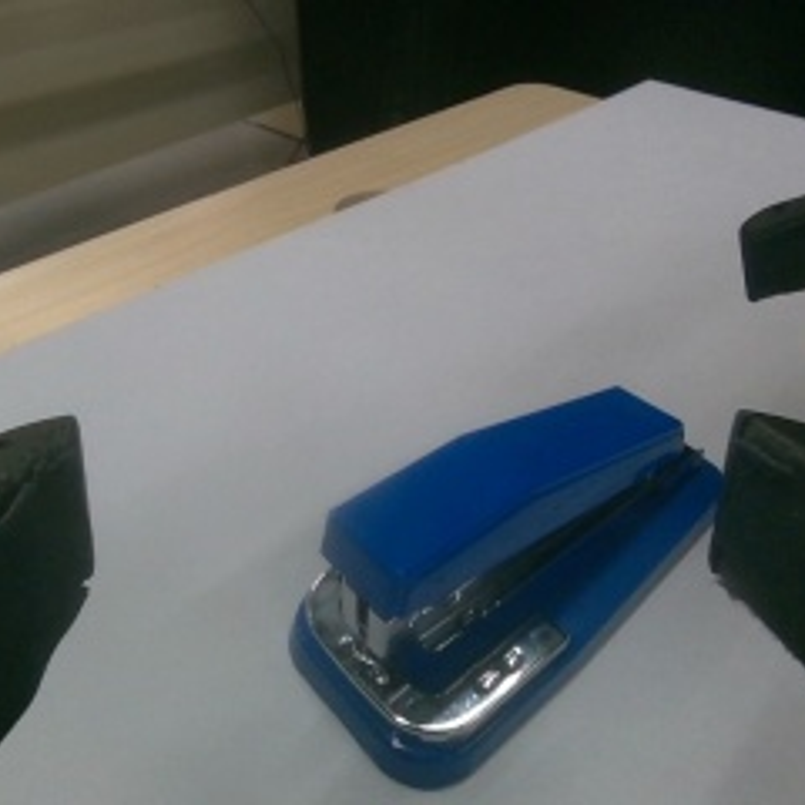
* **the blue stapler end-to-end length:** 11.6 cm
